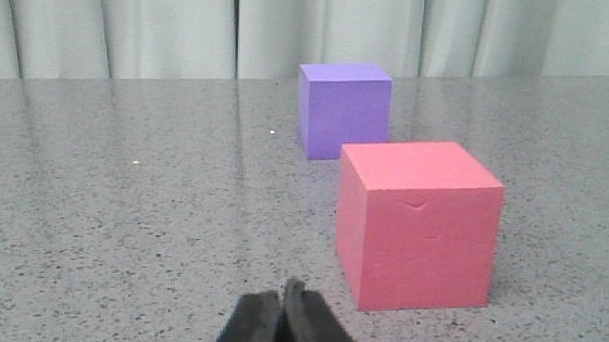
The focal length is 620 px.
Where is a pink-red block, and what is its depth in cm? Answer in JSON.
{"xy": [419, 205], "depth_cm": 26.2}
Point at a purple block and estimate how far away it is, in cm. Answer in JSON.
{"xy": [344, 98], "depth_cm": 44.8}
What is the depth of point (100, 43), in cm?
69.4
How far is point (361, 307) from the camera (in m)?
0.280
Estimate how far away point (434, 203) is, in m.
0.262
